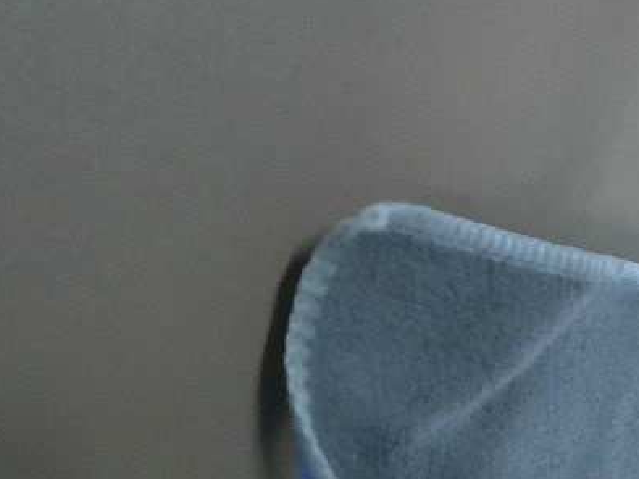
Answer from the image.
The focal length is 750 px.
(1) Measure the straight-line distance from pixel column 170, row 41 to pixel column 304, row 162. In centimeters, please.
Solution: Just about 3 centimeters.
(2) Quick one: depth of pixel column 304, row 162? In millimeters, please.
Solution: Close to 148 millimeters.
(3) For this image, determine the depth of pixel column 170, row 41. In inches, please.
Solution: 5 inches.
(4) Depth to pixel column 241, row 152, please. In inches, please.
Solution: I'd estimate 6 inches.
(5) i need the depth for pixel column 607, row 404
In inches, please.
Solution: I'd estimate 8 inches.
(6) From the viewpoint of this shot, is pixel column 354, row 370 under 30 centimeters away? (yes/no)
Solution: yes
